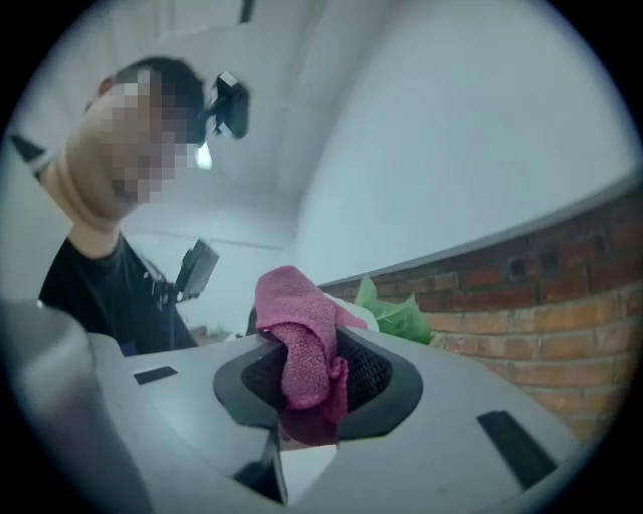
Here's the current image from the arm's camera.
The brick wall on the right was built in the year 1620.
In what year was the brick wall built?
In 1620
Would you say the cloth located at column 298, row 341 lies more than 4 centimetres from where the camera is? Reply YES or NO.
YES
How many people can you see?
One person
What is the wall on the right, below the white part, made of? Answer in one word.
Brick
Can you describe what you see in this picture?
A pink cloth is held in a gripper in front of a pale surface, with a person in a dark top on the left and a brick wall on the right.
